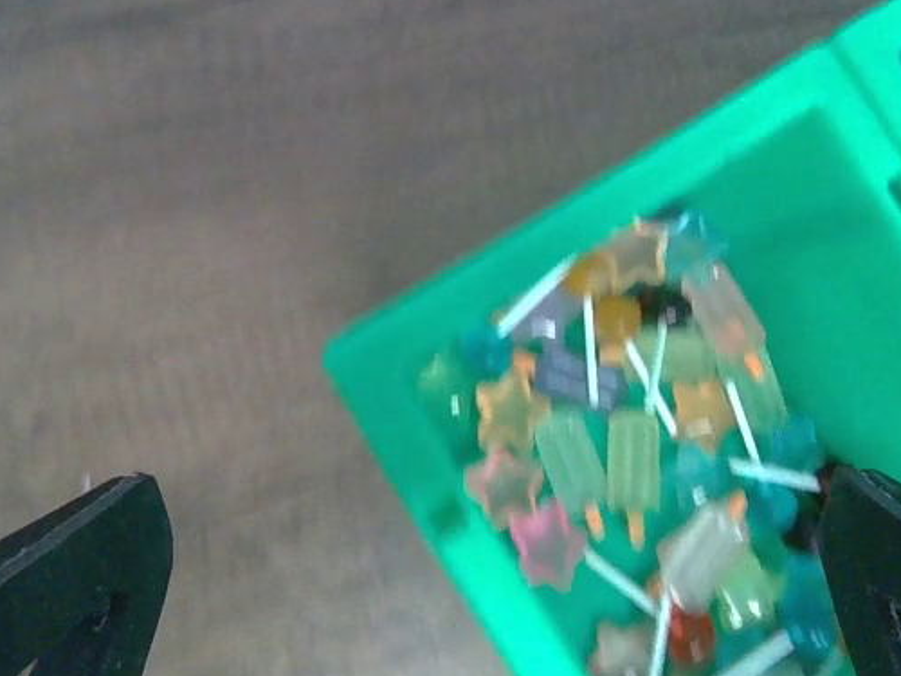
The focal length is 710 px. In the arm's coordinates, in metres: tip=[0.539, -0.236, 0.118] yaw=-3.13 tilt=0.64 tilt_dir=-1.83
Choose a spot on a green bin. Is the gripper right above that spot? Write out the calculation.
Green bin: at (395, 397)
Spot straight below the gripper: (467, 490)
Offset right in the image ≈ -0.013 m
Offset up in the image ≈ 0.015 m
Image right, in the arm's axes = (cos(yaw), sin(yaw)) = (cos(-3.13), sin(-3.13)) = (-1.000, -0.012)
Image up, in the arm's axes = (-sin(yaw), cos(yaw)) = (0.012, -1.000)
Move = offset right * image right + offset up * image up = -0.013 * (-1.000, -0.012) + 0.015 * (0.012, -1.000) = (0.013, -0.015) m
Target = tip + move = (0.539, -0.236) + (0.013, -0.015) = (0.552, -0.251) m
Length of the move = sqrt(0.013^2 + (-0.015)^2) = 0.01985 m
Lined up (within 0.02 m)? 0.01985 < 0.02, so yes
